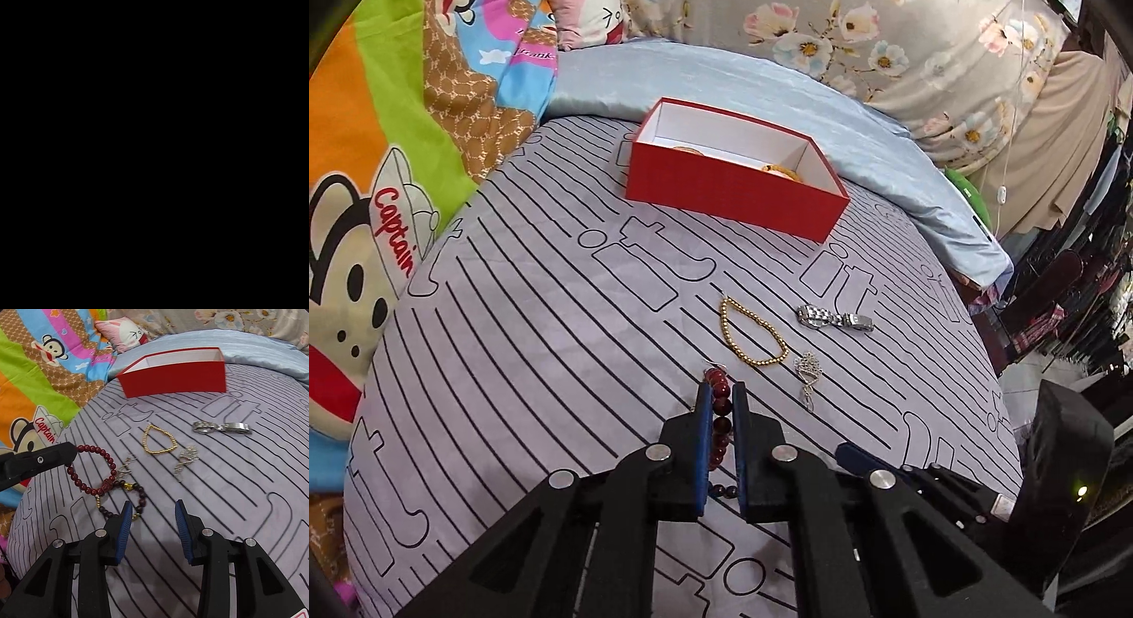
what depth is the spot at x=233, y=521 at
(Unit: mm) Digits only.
114
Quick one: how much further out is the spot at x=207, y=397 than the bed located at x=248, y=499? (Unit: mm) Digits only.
117
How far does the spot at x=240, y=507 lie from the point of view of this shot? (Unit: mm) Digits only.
120
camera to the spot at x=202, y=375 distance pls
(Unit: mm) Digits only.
228
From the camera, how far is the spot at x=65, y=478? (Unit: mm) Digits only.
220
